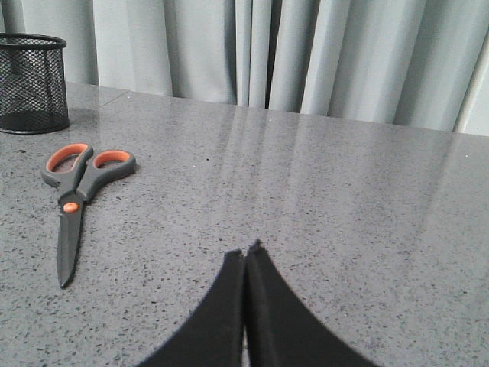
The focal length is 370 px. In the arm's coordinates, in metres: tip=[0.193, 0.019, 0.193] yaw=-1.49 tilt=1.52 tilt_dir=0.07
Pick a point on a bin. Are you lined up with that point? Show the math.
Bin: pixel (31, 82)
Going straight down, the gripper lands: below the picture
Gap right in the picture ≈ -0.230 m
Gap up in the picture ≈ 0.327 m
Picture right, in the arm's axes = (cos(yaw), sin(yaw)) = (cos(-1.49), sin(-1.49)) = (0.081, -0.997)
Picture up, in the arm's axes = (-sin(yaw), cos(yaw)) = (0.997, 0.081)
Move = gap right × picture right + gap up × picture up = -0.230 × (0.081, -0.997) + 0.327 × (0.997, 0.081) = (0.307, 0.256) m
New position = tip + move = (0.193, 0.019) + (0.307, 0.256) = (0.500, 0.275) m
Length of the move = √(0.307² + 0.256²) = 0.400 m
Lined up (within 0.02 m)? 0.400 ≥ 0.02, so no
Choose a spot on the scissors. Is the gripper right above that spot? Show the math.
Scissors: pixel (76, 200)
Going straight down, the gripper lands: below the picture
Gap right in the picture ≈ -0.127 m
Gap up in the picture ≈ 0.168 m
Picture right, in the arm's axes = (cos(yaw), sin(yaw)) = (cos(-1.49), sin(-1.49)) = (0.081, -0.997)
Picture up, in the arm's axes = (-sin(yaw), cos(yaw)) = (0.997, 0.081)
Move = gap right × picture right + gap up × picture up = -0.127 × (0.081, -0.997) + 0.168 × (0.997, 0.081) = (0.157, 0.140) m
New position = tip + move = (0.193, 0.019) + (0.157, 0.140) = (0.350, 0.159) m
Length of the move = √(0.157² + 0.140²) = 0.210 m
Lined up (within 0.02 m)? 0.210 ≥ 0.02, so no
